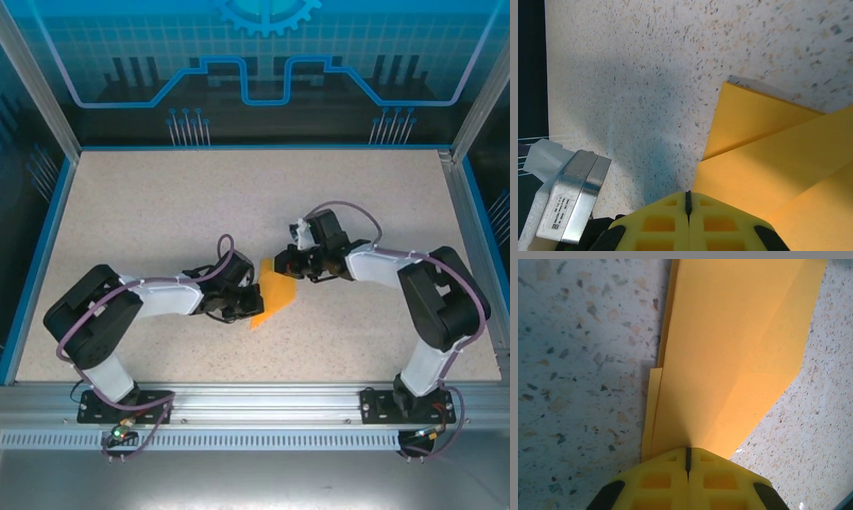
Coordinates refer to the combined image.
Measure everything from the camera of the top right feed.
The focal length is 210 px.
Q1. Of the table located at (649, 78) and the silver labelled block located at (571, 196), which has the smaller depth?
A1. silver labelled block

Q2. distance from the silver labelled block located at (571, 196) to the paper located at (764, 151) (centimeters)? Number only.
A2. 11.2

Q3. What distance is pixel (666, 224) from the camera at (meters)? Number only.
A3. 0.071

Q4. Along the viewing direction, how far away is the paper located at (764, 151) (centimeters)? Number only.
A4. 11.8

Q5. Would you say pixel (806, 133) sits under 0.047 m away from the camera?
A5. No.

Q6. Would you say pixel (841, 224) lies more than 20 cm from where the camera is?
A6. No.

